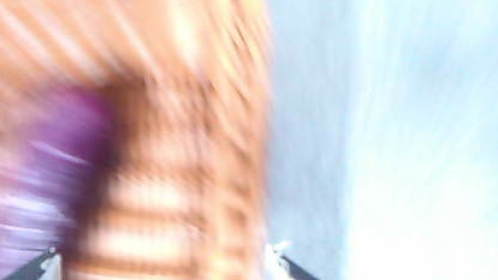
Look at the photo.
You point straight at the basket located at (155, 22) after moving 0.6 cm left and 4.4 cm up.
